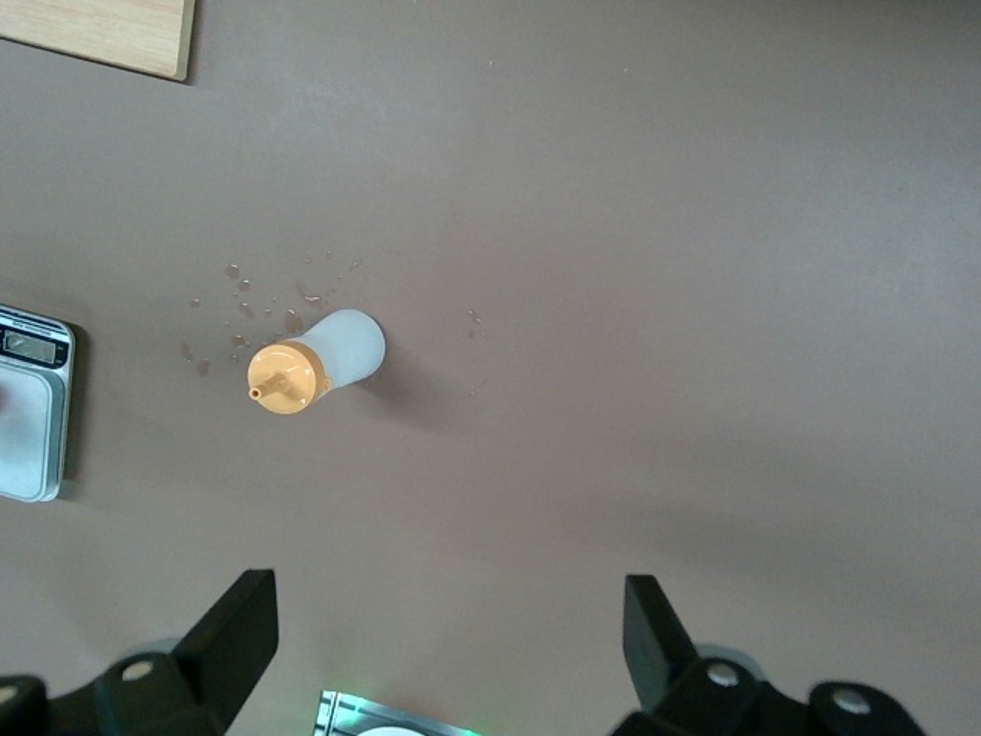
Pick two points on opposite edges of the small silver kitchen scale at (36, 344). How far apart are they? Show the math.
Physical size: about 19.8 cm
Edge pixels: (37, 315), (37, 500)
Size in the image = 500 - 315 = 185 px
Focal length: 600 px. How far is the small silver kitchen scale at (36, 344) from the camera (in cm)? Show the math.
Depth = focal length * physical size / size in the image = 600 * 19.8 / 185 = 64.2 cm
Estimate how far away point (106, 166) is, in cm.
58.2
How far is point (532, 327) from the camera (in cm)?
57.3
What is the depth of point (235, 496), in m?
0.644
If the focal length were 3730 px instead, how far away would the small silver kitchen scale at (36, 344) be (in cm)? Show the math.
Depth = focal length * physical size / size in the image = 3730 * 19.8 / 185 = 399.2 cm
